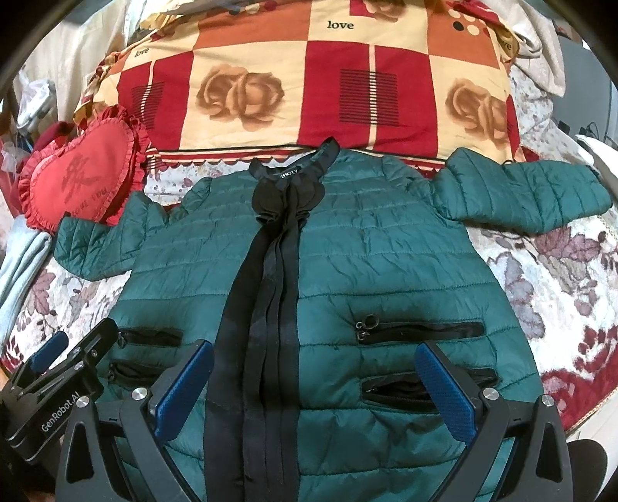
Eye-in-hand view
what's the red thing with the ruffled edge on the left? a heart-shaped cushion
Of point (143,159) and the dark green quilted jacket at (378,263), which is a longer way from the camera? point (143,159)
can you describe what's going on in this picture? a dark green quilted jacket with black trim is spread out on a bed with floral bedding. behind it there's a red, orange and cream patterned fabric with roses on it, and a red ruffled cushion sits to the left. black gripper jaws with blue pads reach in from the bottom.
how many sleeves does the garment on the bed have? two
